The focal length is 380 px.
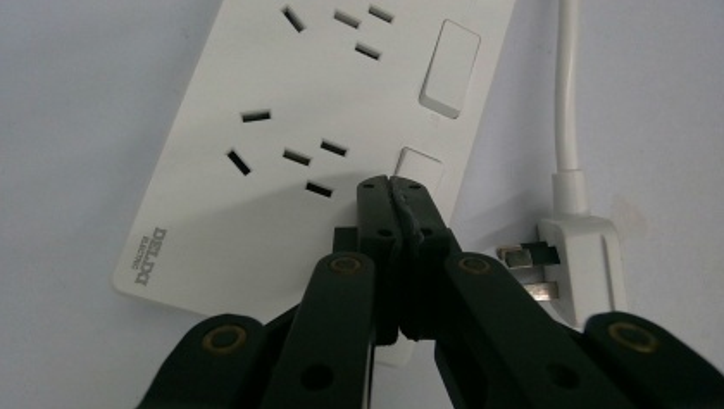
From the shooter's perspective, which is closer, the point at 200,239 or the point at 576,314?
the point at 200,239

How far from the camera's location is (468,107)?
0.389ft

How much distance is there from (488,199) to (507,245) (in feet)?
0.063

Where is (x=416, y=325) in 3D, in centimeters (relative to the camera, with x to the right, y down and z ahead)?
(1.1, 2.5, 7.8)

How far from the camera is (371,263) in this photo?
70 millimetres

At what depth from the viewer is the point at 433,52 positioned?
11.7cm

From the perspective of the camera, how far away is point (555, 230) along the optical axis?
0.416 feet

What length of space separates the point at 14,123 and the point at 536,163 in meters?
0.178

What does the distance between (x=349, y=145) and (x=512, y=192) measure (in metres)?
0.075

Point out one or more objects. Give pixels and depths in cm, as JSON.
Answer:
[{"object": "white power strip", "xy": [281, 171], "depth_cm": 10.4}]

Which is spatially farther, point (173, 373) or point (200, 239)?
point (200, 239)

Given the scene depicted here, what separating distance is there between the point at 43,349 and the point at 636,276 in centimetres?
22.1

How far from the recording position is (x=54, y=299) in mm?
111

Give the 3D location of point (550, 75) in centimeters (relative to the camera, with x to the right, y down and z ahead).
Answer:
(7.8, -5.3, 15.3)

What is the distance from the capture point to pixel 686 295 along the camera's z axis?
170 millimetres

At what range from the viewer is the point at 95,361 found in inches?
4.45

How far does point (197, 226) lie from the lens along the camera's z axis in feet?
0.324

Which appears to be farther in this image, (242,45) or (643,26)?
(643,26)
